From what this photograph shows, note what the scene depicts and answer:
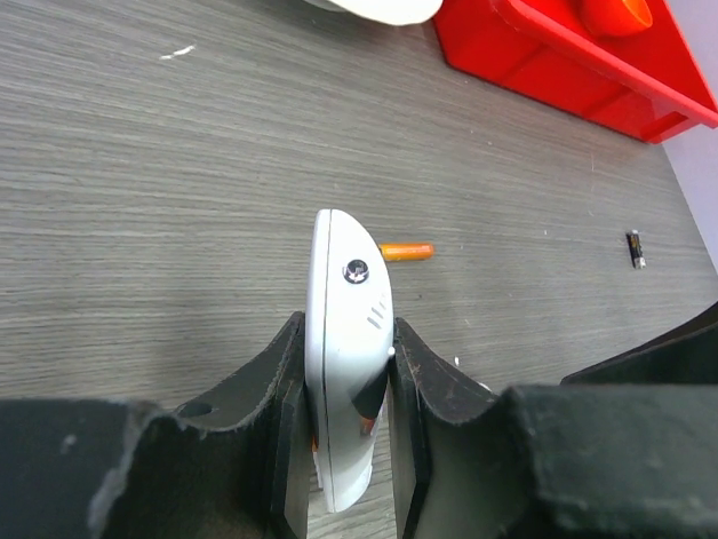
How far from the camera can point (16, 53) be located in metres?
0.198

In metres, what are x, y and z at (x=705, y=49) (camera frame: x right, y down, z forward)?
(0.497, -0.315, 0.637)

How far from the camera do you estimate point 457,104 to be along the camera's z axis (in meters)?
0.378

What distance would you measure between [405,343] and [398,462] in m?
0.029

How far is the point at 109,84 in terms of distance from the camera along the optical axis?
0.709 feet

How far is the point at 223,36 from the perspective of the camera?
0.265 metres

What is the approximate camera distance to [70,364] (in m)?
0.168

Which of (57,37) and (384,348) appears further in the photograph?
(57,37)

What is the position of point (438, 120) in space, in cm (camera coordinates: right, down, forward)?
(6.3, -11.7, 35.5)

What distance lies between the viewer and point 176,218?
211mm

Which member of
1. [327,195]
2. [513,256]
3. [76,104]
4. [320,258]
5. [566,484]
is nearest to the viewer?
[566,484]

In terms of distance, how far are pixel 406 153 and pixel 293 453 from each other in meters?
0.264

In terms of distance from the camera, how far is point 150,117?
0.727ft

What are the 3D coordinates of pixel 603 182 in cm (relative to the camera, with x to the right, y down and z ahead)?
(26.7, -9.5, 48.6)

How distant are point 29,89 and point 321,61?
0.173m

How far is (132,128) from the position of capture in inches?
8.45

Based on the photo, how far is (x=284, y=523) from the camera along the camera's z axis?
0.259ft

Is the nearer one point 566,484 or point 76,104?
point 566,484

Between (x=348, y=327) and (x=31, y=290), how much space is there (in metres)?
0.144

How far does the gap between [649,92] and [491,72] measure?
182mm

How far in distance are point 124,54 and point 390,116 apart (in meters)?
0.172

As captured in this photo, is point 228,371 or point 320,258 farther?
point 228,371

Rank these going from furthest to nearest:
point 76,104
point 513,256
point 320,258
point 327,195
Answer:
point 513,256 → point 327,195 → point 76,104 → point 320,258
